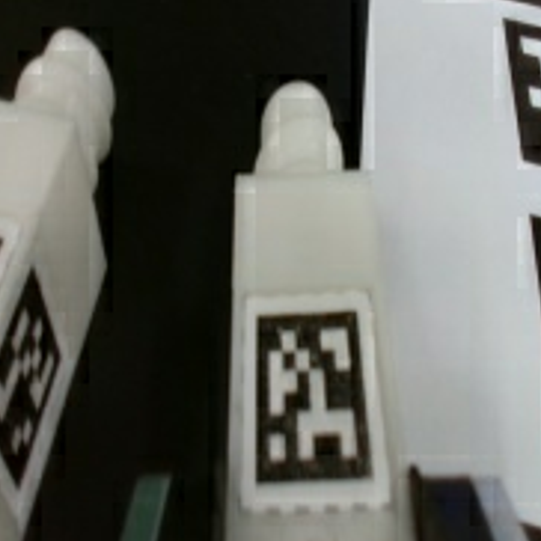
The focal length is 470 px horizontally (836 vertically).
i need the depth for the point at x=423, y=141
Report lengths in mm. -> 158
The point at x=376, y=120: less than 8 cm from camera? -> no
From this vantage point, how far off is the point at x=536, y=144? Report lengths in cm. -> 15.8
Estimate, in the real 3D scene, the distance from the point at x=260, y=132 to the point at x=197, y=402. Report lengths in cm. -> 6.1
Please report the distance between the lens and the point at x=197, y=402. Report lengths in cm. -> 11.9
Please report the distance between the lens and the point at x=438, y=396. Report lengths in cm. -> 12.0
